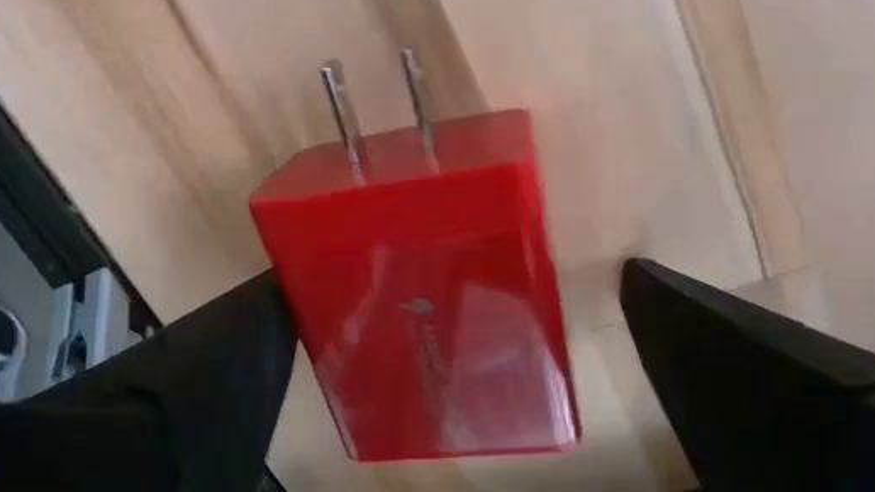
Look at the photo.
[INFO] the red plug charger near (412,248) relative to gripper: Left by 1.2 cm / up by 2.1 cm / back by 2.7 cm
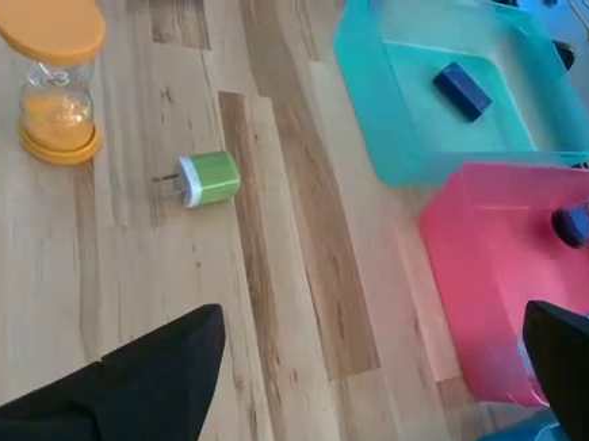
[INFO] the orange hourglass near (60,73) relative to gripper: Left by 14.9 cm / up by 5.9 cm / forward by 13.2 cm
